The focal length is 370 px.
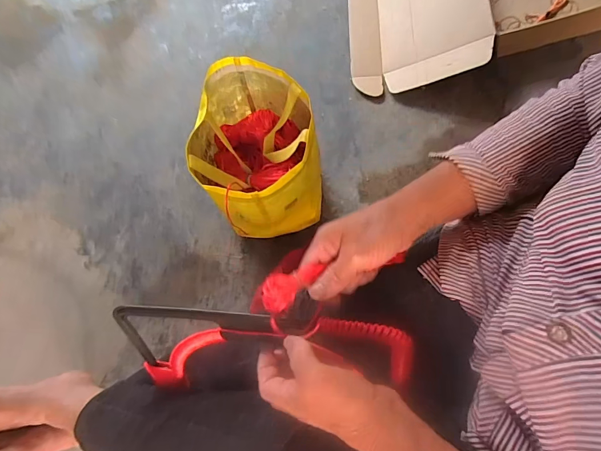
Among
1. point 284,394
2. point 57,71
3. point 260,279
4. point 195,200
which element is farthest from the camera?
point 57,71

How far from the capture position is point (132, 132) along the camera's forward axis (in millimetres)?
960

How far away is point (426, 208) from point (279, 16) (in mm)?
884

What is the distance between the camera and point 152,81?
1.022 meters

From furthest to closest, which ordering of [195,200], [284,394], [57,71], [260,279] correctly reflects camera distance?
[57,71] → [195,200] → [260,279] → [284,394]

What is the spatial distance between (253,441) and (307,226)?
0.493 meters

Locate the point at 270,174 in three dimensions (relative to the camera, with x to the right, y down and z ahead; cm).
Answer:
(-5.5, -9.5, 70.1)

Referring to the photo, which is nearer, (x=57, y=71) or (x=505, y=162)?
(x=505, y=162)

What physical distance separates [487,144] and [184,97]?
841mm

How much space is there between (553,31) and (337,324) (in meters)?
0.828

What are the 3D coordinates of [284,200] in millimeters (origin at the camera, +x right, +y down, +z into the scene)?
(-27, -43, 650)

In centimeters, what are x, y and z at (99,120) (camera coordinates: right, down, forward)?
(-50.4, -26.3, 97.3)

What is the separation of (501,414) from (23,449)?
26.67 inches

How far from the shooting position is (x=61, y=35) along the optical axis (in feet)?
3.505

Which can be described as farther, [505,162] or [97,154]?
[97,154]

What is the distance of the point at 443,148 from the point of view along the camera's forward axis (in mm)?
831

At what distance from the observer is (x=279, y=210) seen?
2.197ft

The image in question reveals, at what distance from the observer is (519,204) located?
370mm

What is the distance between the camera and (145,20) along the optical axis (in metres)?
1.086

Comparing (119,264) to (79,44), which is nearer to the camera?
(119,264)

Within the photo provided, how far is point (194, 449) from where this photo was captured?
39.5cm

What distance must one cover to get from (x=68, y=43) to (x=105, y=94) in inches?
8.69

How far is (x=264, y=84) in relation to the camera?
72.2 cm
